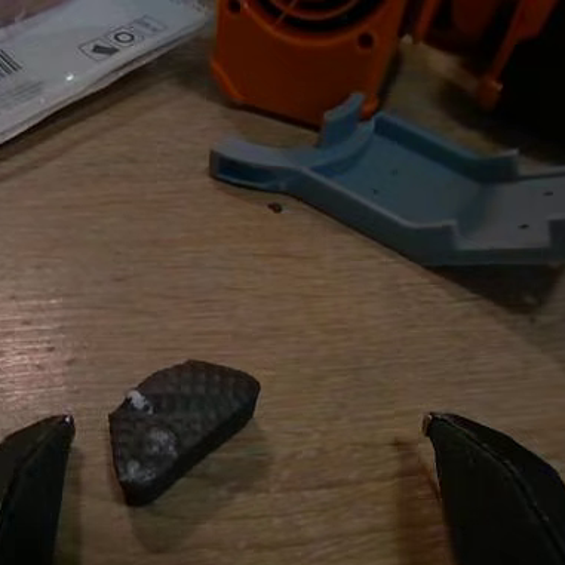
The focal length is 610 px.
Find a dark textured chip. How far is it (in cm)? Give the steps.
Pixel: (180, 424)
Edge pixels: (113, 468), (234, 370)
Span in the image = sqrt((234 - 113)^2 + (468 - 370)^2) = 156 px
Actual span: about 2.8 cm
Depth = focal length * actual span / span in the image = 610 * 2.8 / 156 = 10.9 cm
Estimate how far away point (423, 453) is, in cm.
11.6
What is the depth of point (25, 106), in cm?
15.7
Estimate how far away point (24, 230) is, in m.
0.140
